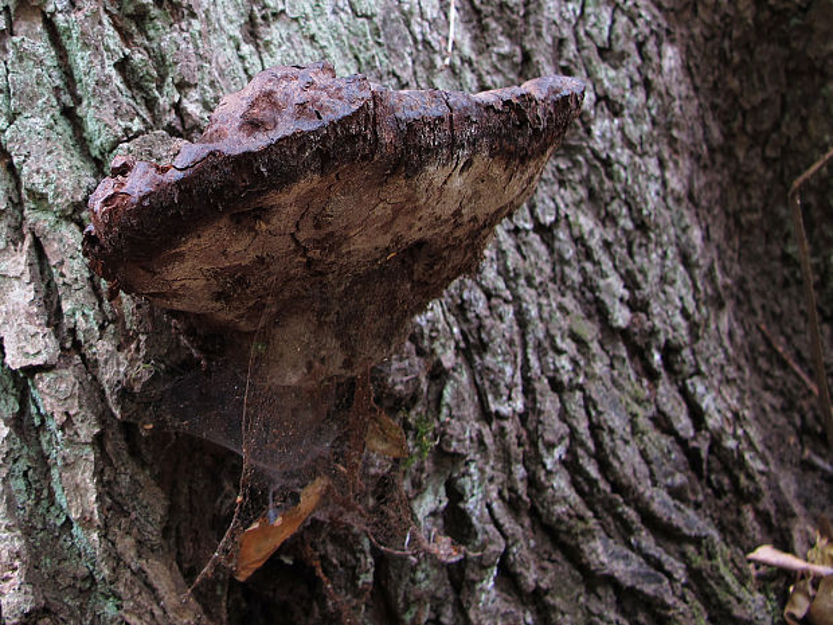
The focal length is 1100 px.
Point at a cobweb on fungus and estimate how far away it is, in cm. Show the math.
Location: (286, 445)
Edge pixels: (173, 383), (410, 520)
Size in pixels = sqrt((410 - 173)^2 + (520 - 383)^2) = 274 px
Physical size ≈ 11.1 cm
Depth = focal length * physical size / size in pixels = 1100 * 11.1 / 274 = 44.6 cm
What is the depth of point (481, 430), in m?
0.52
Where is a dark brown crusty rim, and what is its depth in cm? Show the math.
Location: (313, 152)
Edge pixels: (92, 209), (579, 84)
Size in pixels = sqrt((579 - 92)^2 + (209 - 84)^2) = 503 px
Physical size ≈ 15.2 cm
Depth = focal length * physical size / size in pixels = 1100 * 15.2 / 503 = 33.2 cm
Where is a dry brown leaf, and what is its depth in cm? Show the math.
Location: (276, 531)
Edge pixels: (234, 571), (328, 480)
Size in pixels = sqrt((328 - 234)^2 + (571 - 480)^2) = 131 px
Physical size ≈ 5.3 cm
Depth = focal length * physical size / size in pixels = 1100 * 5.3 / 131 = 44.5 cm
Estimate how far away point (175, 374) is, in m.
0.43
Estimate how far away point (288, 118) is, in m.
0.32
